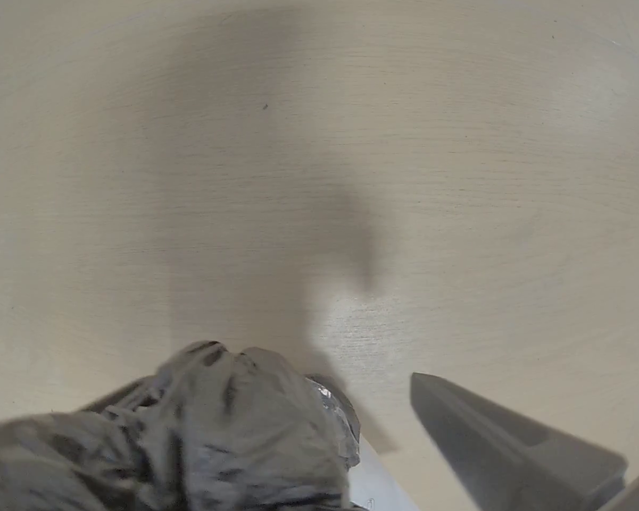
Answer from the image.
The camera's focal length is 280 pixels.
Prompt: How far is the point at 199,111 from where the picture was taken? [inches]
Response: 5.5 inches

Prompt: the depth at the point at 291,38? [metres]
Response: 0.139 metres

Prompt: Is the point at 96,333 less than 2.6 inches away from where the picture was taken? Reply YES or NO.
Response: NO

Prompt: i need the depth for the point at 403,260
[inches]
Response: 6.0 inches

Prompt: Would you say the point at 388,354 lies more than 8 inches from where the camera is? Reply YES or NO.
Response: NO

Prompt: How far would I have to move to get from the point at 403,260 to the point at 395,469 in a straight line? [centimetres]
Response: 14.4 centimetres

